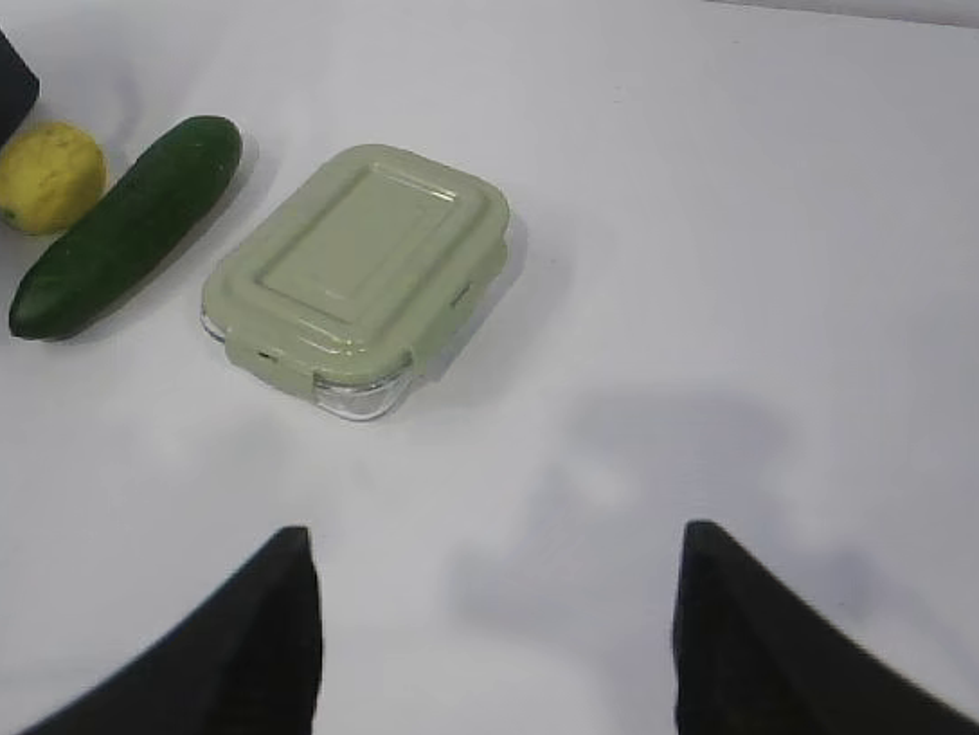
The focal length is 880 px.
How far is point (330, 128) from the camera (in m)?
0.554
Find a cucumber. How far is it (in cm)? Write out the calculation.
Position in the image: (177, 181)
Edge pixels: (22, 337), (233, 126)
Size in pixels = √((233 − 22)² + (337 − 126)²) = 298 px
True size ≈ 16.6 cm
Depth = focal length × true size ÷ size in pixels = 880 × 16.6 ÷ 298 = 49.0 cm
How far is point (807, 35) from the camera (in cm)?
62.9
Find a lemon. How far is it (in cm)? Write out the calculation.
Position in the image: (49, 179)
Edge pixels: (5, 220), (89, 136)
Size in pixels = √((89 − 5)² + (220 − 136)²) = 119 px
True size ≈ 6.3 cm
Depth = focal length × true size ÷ size in pixels = 880 × 6.3 ÷ 119 = 46.6 cm
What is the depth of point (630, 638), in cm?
36.5
